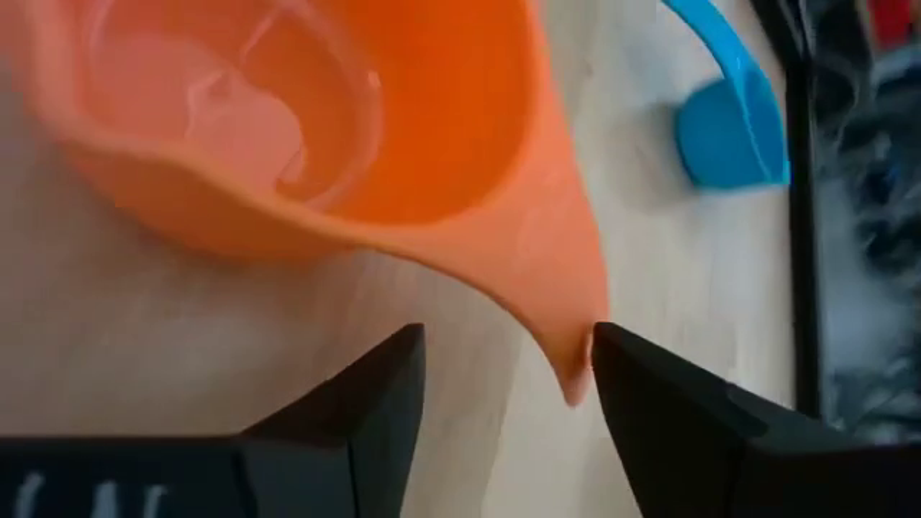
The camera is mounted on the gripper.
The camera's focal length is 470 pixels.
> If a depth image from this camera shows near things brighter, would the orange cup at column 302, row 130 appear brighter than the blue cup at column 730, row 123?
yes
> If a spotlight sweeping sideways lit the blue cup at column 730, row 123 first and then the orange cup at column 302, row 130, which way was it moving, left or right?
left
> If the picture were gradually cropped from its right side, which of the blue cup at column 730, row 123 or the orange cup at column 302, row 130 would survive longer?
the orange cup
> Pulled directly away from the camera, would the blue cup at column 730, row 123 lead the way ahead of the orange cup at column 302, row 130?
yes
